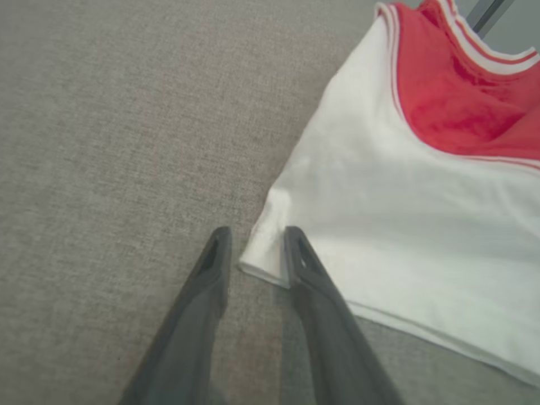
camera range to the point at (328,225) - 0.103 m
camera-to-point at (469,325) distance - 0.098 m
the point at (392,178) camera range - 0.098 m
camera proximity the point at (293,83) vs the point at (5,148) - the point at (5,148)
